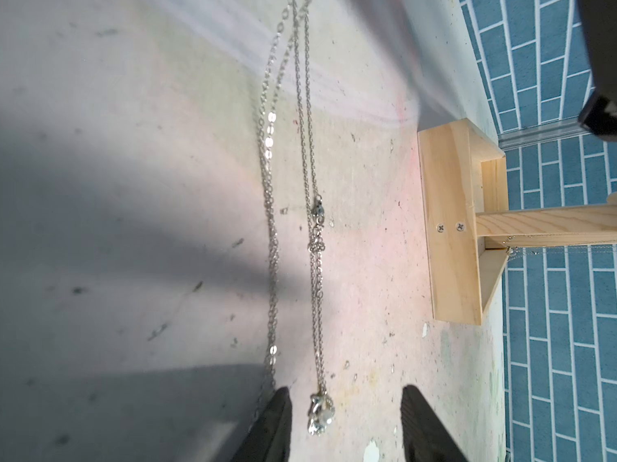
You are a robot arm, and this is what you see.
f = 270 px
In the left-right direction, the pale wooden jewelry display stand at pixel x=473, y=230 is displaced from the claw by 3.9in to the right.
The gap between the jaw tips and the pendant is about 1.2in.
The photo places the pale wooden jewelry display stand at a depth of 8.3in.
